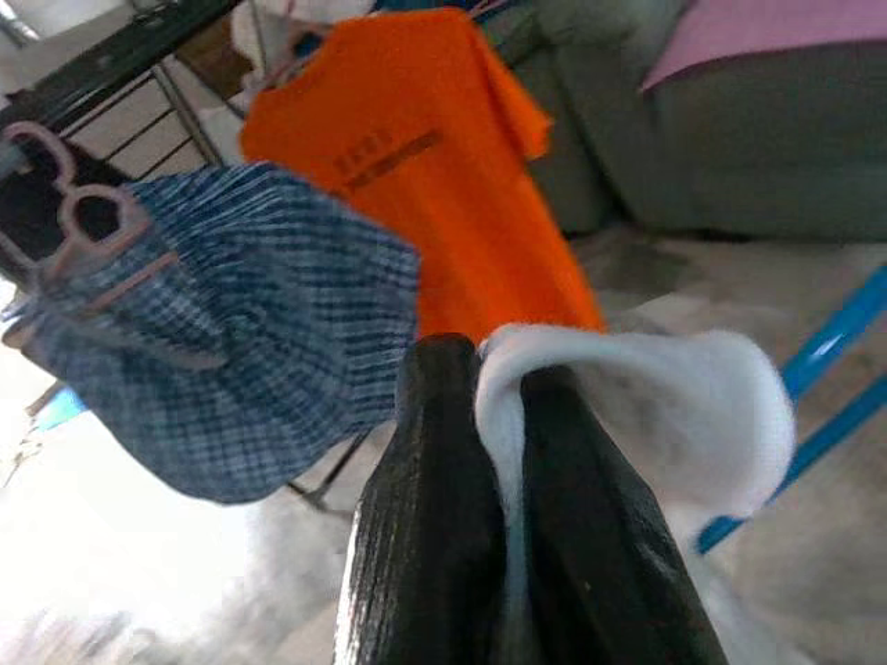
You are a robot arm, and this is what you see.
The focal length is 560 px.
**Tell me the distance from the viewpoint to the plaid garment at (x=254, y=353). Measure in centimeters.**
68.9 cm

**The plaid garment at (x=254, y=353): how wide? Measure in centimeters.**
35.4 cm

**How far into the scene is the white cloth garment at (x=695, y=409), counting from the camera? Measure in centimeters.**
7.8 cm

